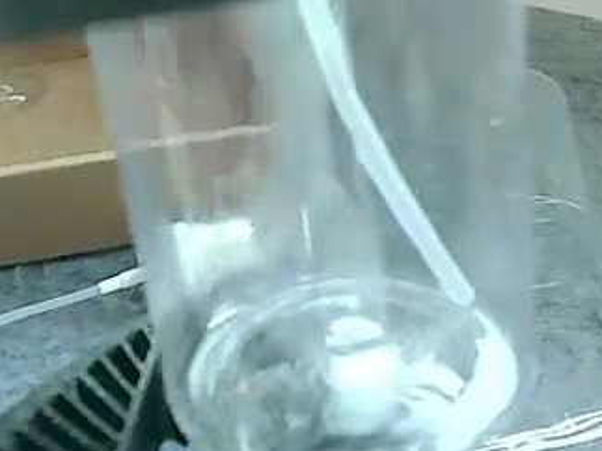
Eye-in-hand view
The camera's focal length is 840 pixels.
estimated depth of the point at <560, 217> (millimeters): 313
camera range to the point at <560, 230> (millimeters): 307
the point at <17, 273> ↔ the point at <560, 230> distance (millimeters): 192
